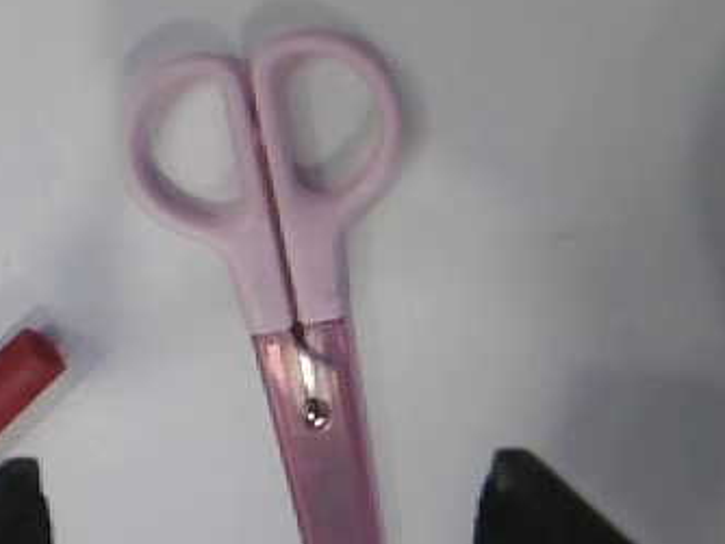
How far apart are the point at (46, 107) and the point at (658, 217) in real space, point to point (centimetres)?

about 11.7 centimetres

How far away from the viewer does the point at (166, 150) sit (centimetres)?

about 19.9 centimetres

Camera-to-point at (658, 217) range (centimetres)?

about 20.6 centimetres

Can you measure the point at (617, 61) to the point at (278, 89) (centimetres)?

about 6.2 centimetres

the depth at the point at (415, 55) (centimetres)?

about 19.8 centimetres

Given 30 centimetres, is the point at (278, 89) nearer the camera than that?

yes

